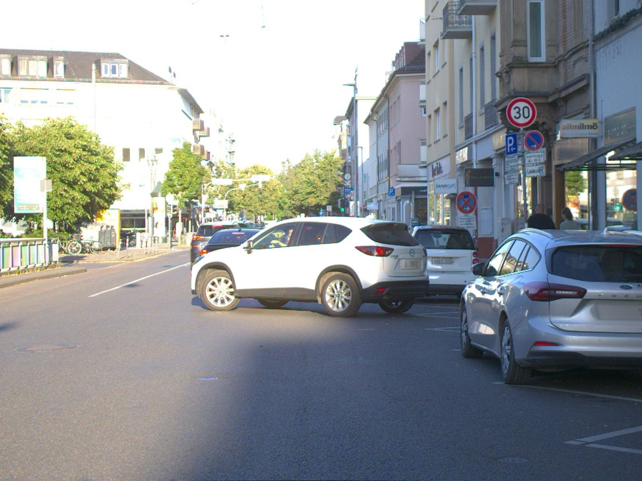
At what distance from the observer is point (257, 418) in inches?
415

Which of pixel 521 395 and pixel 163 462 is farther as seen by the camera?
pixel 521 395

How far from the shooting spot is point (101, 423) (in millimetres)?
10270

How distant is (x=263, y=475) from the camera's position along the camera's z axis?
814cm

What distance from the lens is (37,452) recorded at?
8877 millimetres

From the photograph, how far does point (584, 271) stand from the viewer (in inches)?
477

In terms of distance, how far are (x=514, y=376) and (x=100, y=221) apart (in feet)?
214

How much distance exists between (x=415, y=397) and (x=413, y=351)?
4.27 meters

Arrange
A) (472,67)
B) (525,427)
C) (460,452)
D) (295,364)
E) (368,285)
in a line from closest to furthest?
1. (460,452)
2. (525,427)
3. (295,364)
4. (368,285)
5. (472,67)

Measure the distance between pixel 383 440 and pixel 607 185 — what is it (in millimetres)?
20679

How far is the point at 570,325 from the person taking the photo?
1204cm

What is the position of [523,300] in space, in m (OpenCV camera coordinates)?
(1.85, 0.55, 12.58)

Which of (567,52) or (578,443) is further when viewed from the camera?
(567,52)

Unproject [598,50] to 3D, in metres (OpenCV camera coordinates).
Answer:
(6.09, -4.15, 30.29)

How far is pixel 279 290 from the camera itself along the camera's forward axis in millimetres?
23592

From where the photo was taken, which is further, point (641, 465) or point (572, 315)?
point (572, 315)

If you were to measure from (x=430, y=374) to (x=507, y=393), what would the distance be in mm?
1689

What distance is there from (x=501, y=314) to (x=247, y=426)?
4.59 meters

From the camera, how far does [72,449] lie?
8.98m

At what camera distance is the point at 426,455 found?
29.2 feet

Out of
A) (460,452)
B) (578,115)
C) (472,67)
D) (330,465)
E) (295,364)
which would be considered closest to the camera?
(330,465)

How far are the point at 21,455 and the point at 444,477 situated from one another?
272cm

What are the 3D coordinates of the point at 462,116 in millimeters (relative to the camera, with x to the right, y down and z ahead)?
(6077, -5315, 59239)
